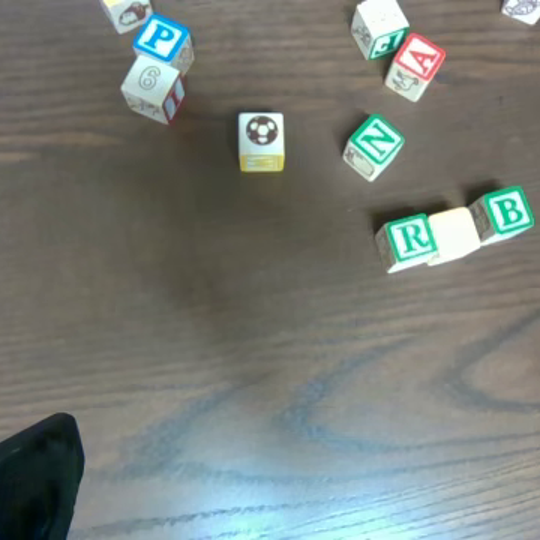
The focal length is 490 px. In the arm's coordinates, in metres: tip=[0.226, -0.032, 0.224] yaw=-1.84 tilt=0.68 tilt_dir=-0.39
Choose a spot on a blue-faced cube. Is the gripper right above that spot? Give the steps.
Blue-faced cube: pixel (162, 42)
Going straight down, the gripper lands at: (273, 398)
Error right in the image ≈ -0.082 m
Error up in the image ≈ 0.235 m
Image right, in the arm's axes = (cos(yaw), sin(yaw)) = (cos(-1.84), sin(-1.84)) = (-0.266, -0.964)
Image up, in the arm's axes = (-sin(yaw), cos(yaw)) = (0.964, -0.266)
Move = error right × image right + error up × image up = -0.082 × (-0.266, -0.964) + 0.235 × (0.964, -0.266) = (0.248, 0.017) m
New position = tip + move = (0.226, -0.032) + (0.248, 0.017) = (0.474, -0.015) m
Length of the move = √(0.248² + 0.017²) = 0.249 m
Lined up (within 0.02 m)? 0.249 ≥ 0.02, so no
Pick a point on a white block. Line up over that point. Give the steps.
White block: pixel (152, 87)
Going straight down, the gripper lands at: (273, 398)
Error right in the image ≈ -0.086 m
Error up in the image ≈ 0.200 m
Image right, in the arm's axes = (cos(yaw), sin(yaw)) = (cos(-1.84), sin(-1.84)) = (-0.266, -0.964)
Image up, in the arm's axes = (-sin(yaw), cos(yaw)) = (0.964, -0.266)
Move = error right × image right + error up × image up = -0.086 × (-0.266, -0.964) + 0.200 × (0.964, -0.266) = (0.216, 0.030) m
New position = tip + move = (0.226, -0.032) + (0.216, 0.030) = (0.442, -0.002) m
Length of the move = √(0.216² + 0.030²) = 0.218 m
Lined up before the move (within 0.02 m)? 0.218 ≥ 0.02, so no
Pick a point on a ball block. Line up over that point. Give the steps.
Ball block: pixel (258, 125)
Going straight down, the gripper lands at: (273, 398)
Error right in the image ≈ -0.016 m
Error up in the image ≈ 0.177 m
Image right, in the arm's axes = (cos(yaw), sin(yaw)) = (cos(-1.84), sin(-1.84)) = (-0.266, -0.964)
Image up, in the arm's axes = (-sin(yaw), cos(yaw)) = (0.964, -0.266)
Move = error right × image right + error up × image up = -0.016 × (-0.266, -0.964) + 0.177 × (0.964, -0.266) = (0.175, -0.032) m
New position = tip + move = (0.226, -0.032) + (0.175, -0.032) = (0.401, -0.064) m
Length of the move = √(0.175² + (-0.032)²) = 0.178 m
Lined up before the move (within 0.02 m)? 0.178 ≥ 0.02, so no
